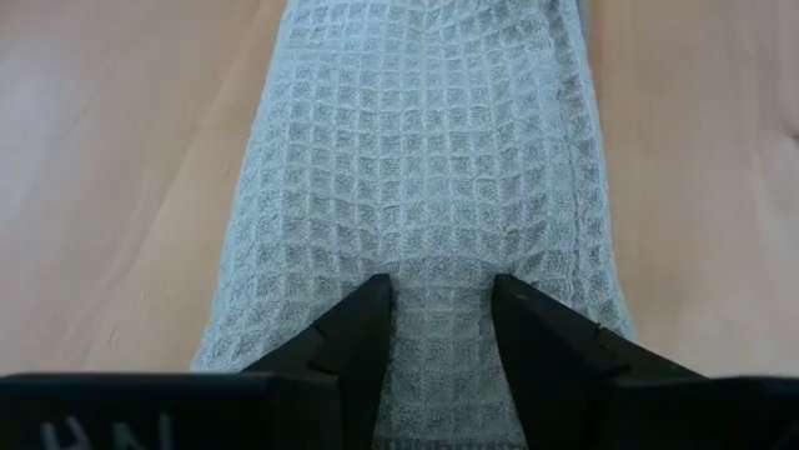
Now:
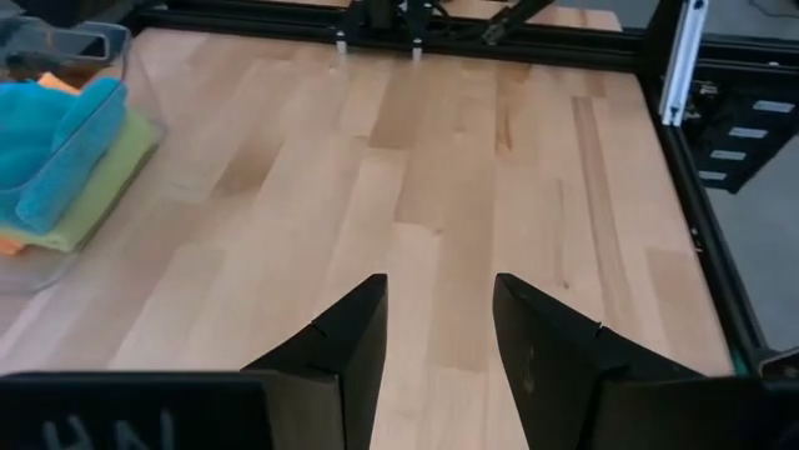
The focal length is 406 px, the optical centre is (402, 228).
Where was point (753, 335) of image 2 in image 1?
out of view
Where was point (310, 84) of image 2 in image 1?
out of view
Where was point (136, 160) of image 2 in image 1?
out of view
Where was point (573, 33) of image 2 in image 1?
out of view
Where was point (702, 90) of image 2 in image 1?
out of view
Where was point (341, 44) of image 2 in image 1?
out of view
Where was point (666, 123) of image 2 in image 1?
out of view
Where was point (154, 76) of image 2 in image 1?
out of view
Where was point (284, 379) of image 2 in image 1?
on the gripper
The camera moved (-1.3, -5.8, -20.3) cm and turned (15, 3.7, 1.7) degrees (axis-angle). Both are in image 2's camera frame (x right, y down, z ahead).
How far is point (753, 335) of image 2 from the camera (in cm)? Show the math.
In image 1: out of view, so can't triangulate
Depth: about 32.2 cm
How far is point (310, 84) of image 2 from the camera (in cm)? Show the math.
In image 1: out of view, so can't triangulate
Depth: about 52.3 cm
